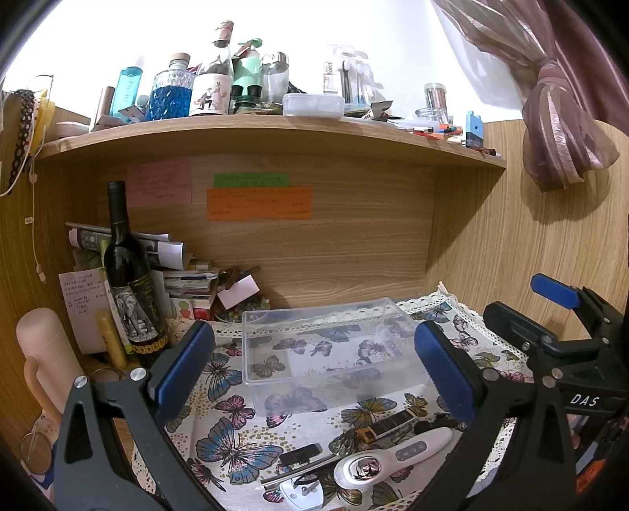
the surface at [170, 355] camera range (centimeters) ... 7.5
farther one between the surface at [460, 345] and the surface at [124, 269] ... surface at [460, 345]
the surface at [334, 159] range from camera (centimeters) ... 46.2
